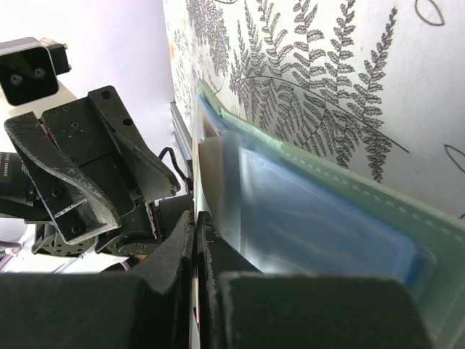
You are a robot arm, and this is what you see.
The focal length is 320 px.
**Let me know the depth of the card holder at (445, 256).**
3.0 inches.

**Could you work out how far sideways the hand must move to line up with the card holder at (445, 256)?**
Right: 2.4 inches.

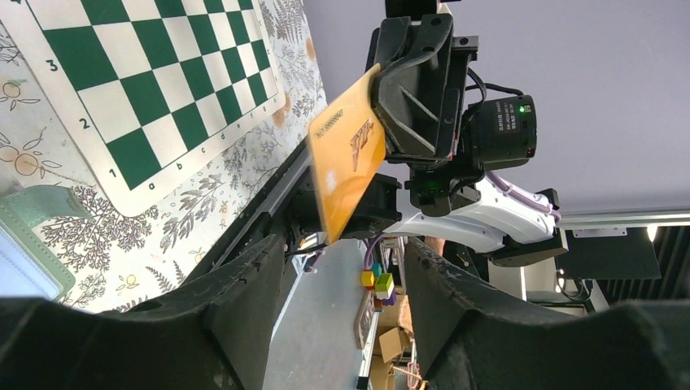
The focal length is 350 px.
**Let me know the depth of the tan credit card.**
5.7 inches.

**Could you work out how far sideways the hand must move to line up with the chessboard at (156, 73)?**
Left: 6.3 inches.

